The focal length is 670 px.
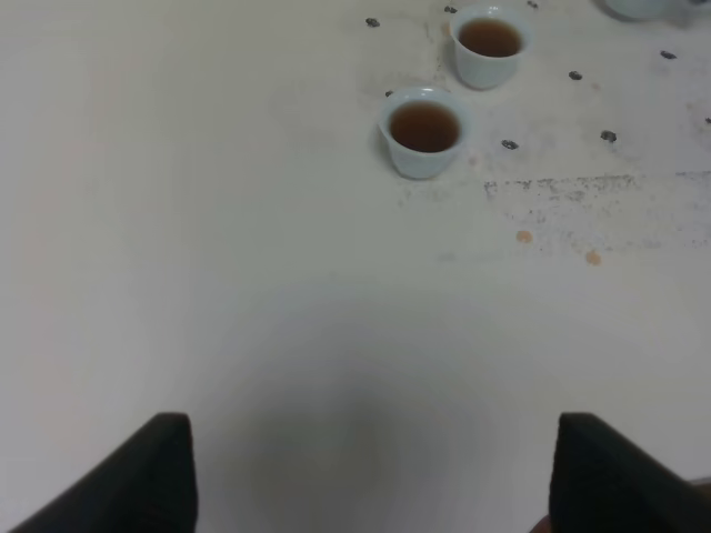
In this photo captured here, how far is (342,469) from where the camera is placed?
32.5cm

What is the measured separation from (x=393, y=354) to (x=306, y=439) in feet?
0.212

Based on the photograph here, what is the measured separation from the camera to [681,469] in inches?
13.22

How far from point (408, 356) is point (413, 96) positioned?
6.32 inches

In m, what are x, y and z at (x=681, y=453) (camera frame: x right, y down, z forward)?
(0.160, 0.091, 0.340)

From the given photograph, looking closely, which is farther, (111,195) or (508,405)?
(111,195)

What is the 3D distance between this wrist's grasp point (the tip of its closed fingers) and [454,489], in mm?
217

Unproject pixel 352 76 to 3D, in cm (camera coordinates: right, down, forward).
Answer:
(-0.6, -13.7, 47.5)

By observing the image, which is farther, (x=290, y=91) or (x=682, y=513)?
(x=290, y=91)

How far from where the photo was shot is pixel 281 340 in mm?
360

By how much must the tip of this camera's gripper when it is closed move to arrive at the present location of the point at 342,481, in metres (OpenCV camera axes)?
(-0.012, 0.070, 0.198)

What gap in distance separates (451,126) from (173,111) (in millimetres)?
183

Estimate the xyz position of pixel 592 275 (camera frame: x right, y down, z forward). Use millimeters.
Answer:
(134, 3, 393)

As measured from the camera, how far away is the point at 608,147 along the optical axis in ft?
1.474

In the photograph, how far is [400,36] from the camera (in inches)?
19.70

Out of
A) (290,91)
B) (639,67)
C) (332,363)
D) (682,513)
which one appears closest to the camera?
(682,513)

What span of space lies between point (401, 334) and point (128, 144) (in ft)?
0.701

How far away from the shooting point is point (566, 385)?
1.166 feet

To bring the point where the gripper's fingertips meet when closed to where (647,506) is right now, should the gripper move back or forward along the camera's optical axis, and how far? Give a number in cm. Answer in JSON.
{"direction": "back", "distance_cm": 3.4}

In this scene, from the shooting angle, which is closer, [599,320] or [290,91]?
[599,320]

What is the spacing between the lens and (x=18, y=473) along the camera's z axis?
12.36 inches

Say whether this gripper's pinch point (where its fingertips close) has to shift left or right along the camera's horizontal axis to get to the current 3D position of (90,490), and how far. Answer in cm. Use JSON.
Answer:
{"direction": "left", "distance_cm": 4.0}

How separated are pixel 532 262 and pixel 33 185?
0.300m

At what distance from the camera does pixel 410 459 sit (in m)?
0.330

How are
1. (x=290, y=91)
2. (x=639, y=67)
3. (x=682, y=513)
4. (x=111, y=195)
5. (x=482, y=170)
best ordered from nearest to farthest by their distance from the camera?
(x=682, y=513), (x=111, y=195), (x=482, y=170), (x=290, y=91), (x=639, y=67)

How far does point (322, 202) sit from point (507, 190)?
0.116 m

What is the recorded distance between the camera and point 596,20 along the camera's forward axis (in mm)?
522
